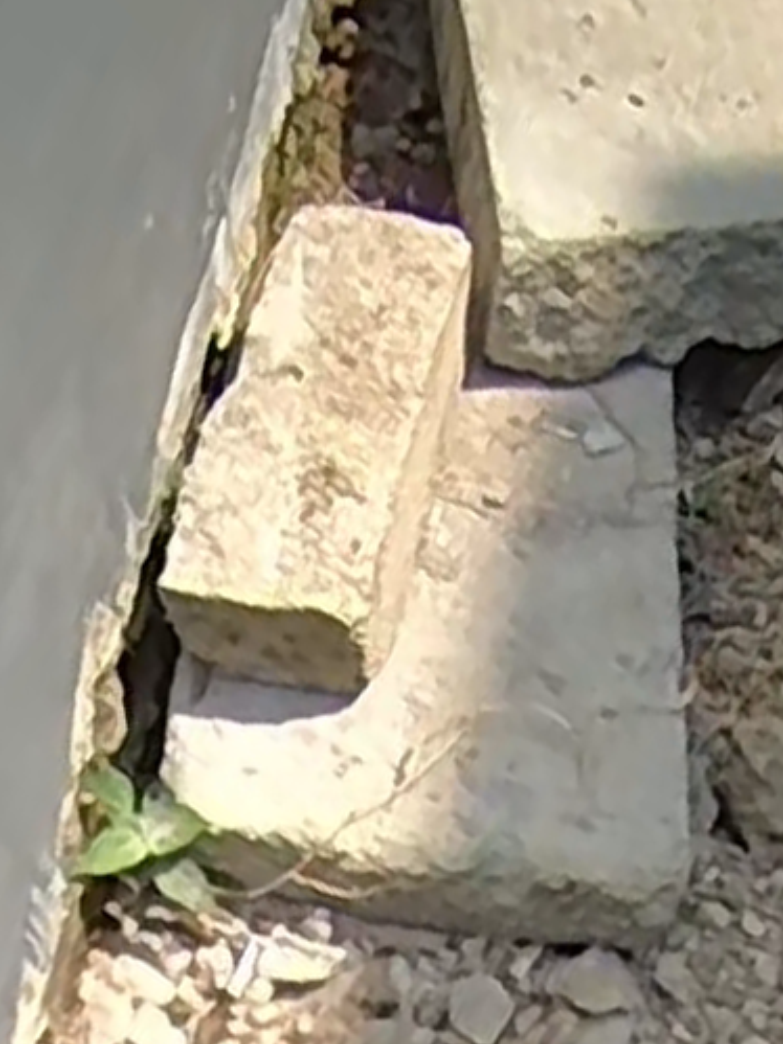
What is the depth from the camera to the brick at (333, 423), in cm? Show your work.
Edges: (379, 208), (250, 680)
Actual size parallel to the image plane: about 19.5 cm
Size in pixels = sqrt((379 - 250)^2 + (680 - 208)^2) = 489 px
Focal length: about 1660 px
Distance = focal length * actual size / size in pixels = 1660 * 19.5 / 489 = 66.2 cm
